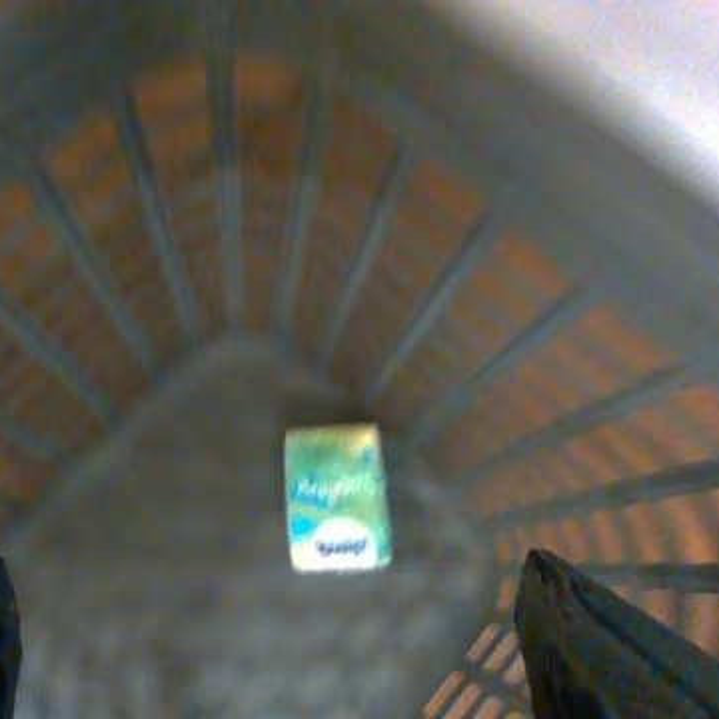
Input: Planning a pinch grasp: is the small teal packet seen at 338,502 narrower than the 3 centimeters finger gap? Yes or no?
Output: no
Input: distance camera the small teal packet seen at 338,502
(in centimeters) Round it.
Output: 36 centimeters
